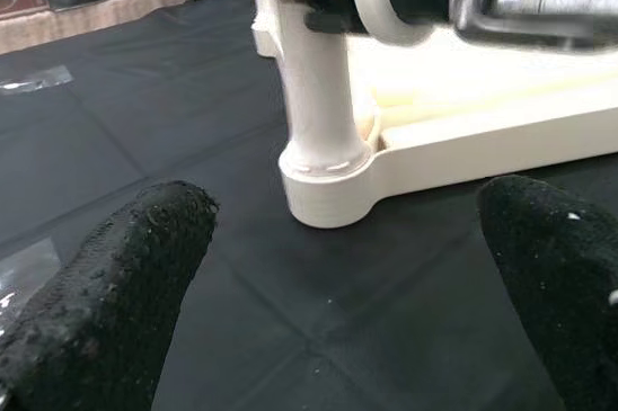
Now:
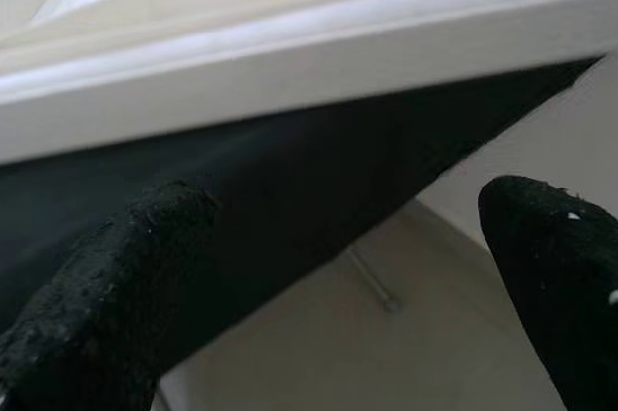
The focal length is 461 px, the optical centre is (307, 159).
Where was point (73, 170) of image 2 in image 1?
hidden
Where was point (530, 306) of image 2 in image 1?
on the gripper
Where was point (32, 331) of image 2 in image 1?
on the gripper
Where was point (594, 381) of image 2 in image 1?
on the gripper
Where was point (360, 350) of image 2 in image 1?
out of view
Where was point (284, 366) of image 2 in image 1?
out of view
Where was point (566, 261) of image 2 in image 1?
on the gripper
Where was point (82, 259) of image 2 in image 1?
on the gripper
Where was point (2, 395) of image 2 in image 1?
on the gripper
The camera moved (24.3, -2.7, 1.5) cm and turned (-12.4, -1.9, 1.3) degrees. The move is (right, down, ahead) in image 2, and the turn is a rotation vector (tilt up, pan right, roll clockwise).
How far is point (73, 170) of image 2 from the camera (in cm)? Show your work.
Same point in image 1: hidden, so can't triangulate
Depth ~ 20.5 cm
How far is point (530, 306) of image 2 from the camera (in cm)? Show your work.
Same point in image 1: it moves with the camera, so can't triangulate
Depth ~ 8.1 cm
